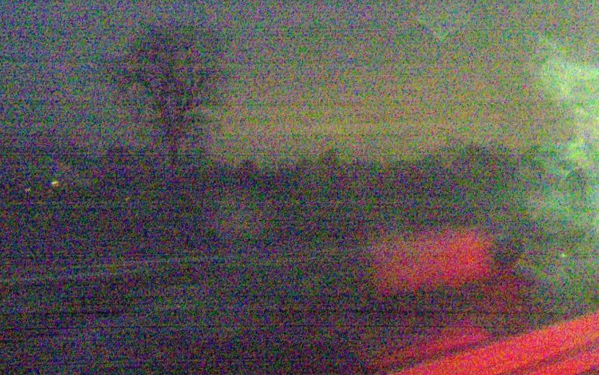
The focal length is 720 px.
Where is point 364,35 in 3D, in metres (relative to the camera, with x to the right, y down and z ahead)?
(0.21, -0.47, 2.30)

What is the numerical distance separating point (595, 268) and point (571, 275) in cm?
93

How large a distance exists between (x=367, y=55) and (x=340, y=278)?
7.34m

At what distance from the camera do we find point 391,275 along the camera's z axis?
9635 mm

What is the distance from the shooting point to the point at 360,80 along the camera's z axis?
94.9 inches

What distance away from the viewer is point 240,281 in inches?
351

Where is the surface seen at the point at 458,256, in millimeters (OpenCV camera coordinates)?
(2384, 992, 10744)

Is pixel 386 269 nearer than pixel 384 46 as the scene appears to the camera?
No

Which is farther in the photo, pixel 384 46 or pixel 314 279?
pixel 314 279

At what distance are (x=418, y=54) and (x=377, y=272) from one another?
23.2ft

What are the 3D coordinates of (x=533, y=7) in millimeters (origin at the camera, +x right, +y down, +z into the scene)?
(837, -618, 2543)

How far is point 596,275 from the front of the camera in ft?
28.4

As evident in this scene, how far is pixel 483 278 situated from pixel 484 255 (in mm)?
511

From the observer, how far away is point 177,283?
882 cm

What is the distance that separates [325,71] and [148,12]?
0.92 metres

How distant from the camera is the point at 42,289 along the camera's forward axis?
27.7ft

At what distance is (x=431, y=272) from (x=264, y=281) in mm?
2383

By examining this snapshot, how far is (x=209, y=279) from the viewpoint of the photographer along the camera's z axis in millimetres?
9025

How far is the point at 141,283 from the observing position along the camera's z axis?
346 inches

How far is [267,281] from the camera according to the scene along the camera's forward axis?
29.6 feet
